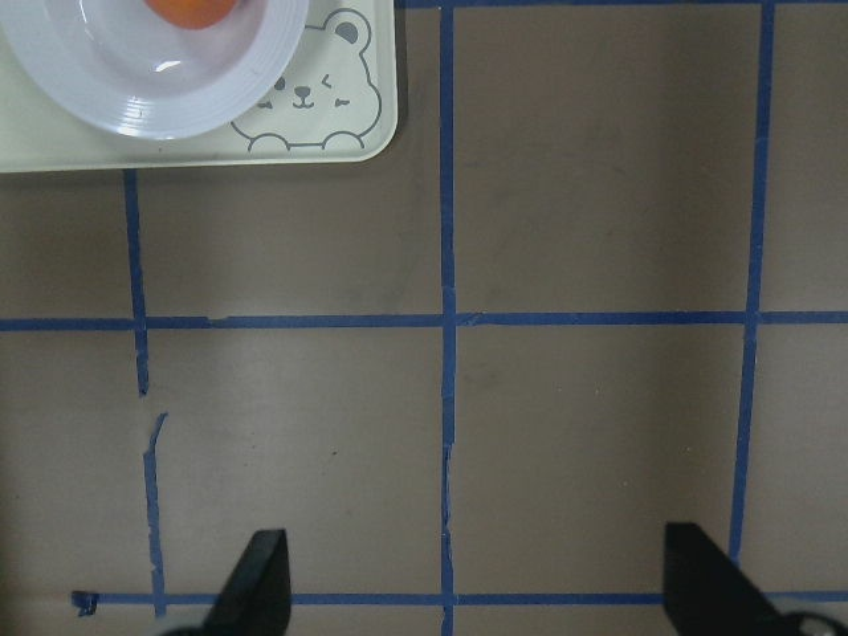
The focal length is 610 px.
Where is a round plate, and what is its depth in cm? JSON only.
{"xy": [139, 76], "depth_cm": 45.5}
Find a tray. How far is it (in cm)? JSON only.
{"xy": [331, 111], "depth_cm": 45.8}
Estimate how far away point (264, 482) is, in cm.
50.0
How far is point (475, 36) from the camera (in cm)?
45.1
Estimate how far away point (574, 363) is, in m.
0.486
